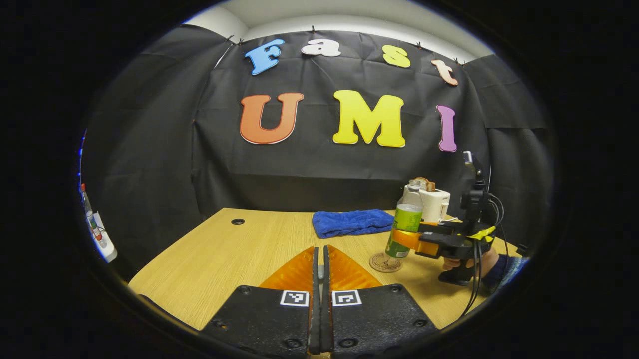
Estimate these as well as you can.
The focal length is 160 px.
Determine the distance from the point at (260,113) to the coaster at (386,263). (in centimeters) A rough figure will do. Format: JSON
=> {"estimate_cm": 80}
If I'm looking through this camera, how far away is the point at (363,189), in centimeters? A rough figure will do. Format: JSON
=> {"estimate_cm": 67}
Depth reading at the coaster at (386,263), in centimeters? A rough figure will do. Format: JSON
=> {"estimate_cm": 32}
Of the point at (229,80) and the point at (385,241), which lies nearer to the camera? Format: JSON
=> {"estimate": "point at (385,241)"}
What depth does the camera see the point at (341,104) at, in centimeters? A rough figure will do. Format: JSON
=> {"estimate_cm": 63}
